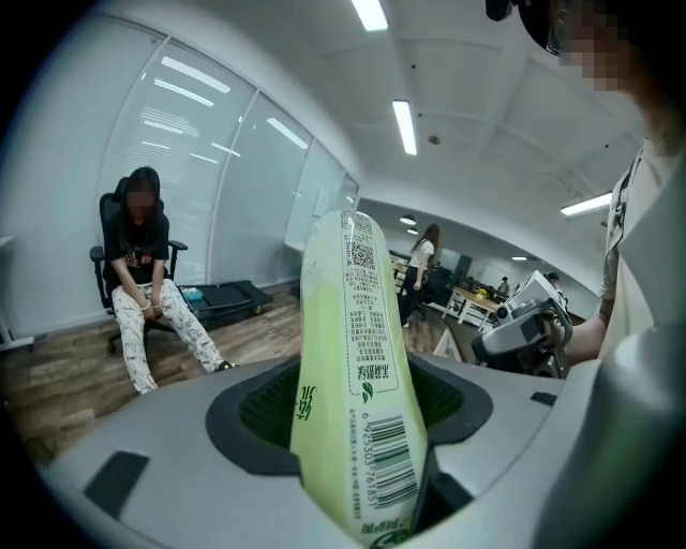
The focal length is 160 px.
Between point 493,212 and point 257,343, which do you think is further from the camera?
point 493,212

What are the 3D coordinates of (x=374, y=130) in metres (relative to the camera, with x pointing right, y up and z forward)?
(0.507, 3.100, 2.775)

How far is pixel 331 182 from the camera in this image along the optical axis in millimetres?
2985

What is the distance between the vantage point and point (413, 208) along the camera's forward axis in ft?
12.467

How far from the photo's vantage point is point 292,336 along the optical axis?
5.167ft

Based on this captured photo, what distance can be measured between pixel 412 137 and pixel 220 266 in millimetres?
3356

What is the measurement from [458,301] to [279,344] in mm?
4373

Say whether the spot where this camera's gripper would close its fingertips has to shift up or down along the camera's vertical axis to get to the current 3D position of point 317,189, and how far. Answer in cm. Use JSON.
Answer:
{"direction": "up", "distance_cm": 161.4}

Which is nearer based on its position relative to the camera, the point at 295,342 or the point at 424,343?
the point at 295,342

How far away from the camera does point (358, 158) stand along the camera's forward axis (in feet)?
11.151

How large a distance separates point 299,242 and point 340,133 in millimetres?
2269

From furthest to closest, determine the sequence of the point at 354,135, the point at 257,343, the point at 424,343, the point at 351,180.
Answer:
the point at 351,180 > the point at 354,135 > the point at 424,343 > the point at 257,343

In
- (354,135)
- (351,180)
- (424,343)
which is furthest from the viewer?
(351,180)

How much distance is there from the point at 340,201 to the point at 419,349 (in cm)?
332.6

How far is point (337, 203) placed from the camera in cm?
346.7

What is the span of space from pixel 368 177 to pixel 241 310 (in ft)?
14.256

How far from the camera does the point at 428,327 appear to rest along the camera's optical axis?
2.712 meters

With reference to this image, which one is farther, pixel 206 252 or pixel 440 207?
pixel 440 207

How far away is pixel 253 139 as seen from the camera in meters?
1.365

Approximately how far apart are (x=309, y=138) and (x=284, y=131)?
1.649 feet

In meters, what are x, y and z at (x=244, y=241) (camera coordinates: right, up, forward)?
(-1.364, 0.426, 1.853)

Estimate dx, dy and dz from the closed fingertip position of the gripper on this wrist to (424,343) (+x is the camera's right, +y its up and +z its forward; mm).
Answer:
(1069, -951, 2029)

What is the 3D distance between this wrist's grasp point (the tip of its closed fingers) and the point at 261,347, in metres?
1.540

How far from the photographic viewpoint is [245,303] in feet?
5.006

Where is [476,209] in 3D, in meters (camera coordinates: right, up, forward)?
(3.039, 1.582, 3.199)

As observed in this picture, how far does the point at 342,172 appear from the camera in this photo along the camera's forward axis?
3.153 meters

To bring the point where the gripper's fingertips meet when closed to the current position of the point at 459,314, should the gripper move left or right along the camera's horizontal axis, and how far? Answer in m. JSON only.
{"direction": "right", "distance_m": 2.824}
